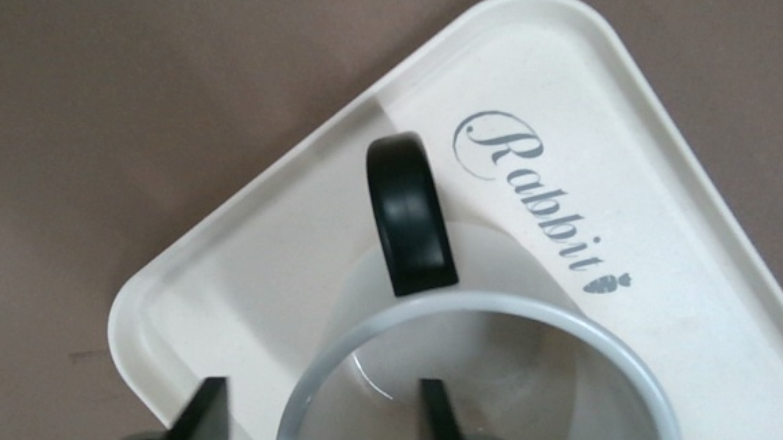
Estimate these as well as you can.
After exchanging the two side halves of this picture, would the right half contain the part of the tray @ [556, 148]?
Answer:
no
Suppose another picture is butted against this photo's left edge. Is the cup @ [544, 386] nearer that shared border than the opposite edge?
Answer:
no
If the cup @ [544, 386] were moved to the opposite side of the gripper, would it then be to the right of the gripper from the camera's view?
Answer:
no
